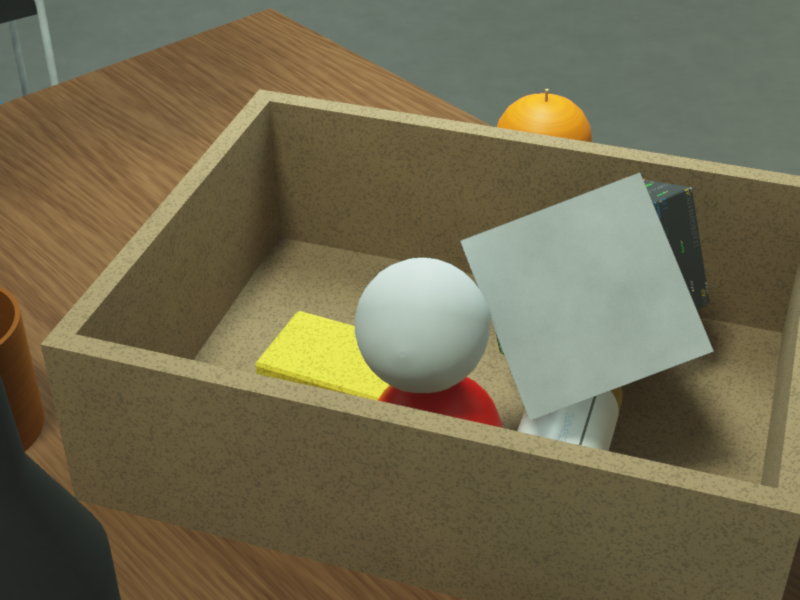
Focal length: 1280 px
Operator: please estimate depth for the ball at (x=422, y=325)
(in cm) Return JSON.
Robot: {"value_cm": 66.7}
Operator: please estimate depth for the tile at (x=586, y=296)
(in cm) Return JSON.
Robot: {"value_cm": 70.6}
Operator: please estimate depth for the spot at (x=749, y=403)
(in cm) Return JSON.
Robot: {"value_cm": 82.3}
Operator: please estimate depth for the spot at (x=784, y=262)
(in cm) Return JSON.
Robot: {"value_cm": 84.7}
Operator: please estimate depth for the spot at (x=629, y=43)
(in cm) Return JSON.
Robot: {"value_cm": 259.4}
Operator: please estimate depth for the spot at (x=565, y=501)
(in cm) Return JSON.
Robot: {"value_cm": 63.3}
Operator: What distance separates the spot at (x=281, y=83) from the camera (cm)? Return JSON.
Robot: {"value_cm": 117.2}
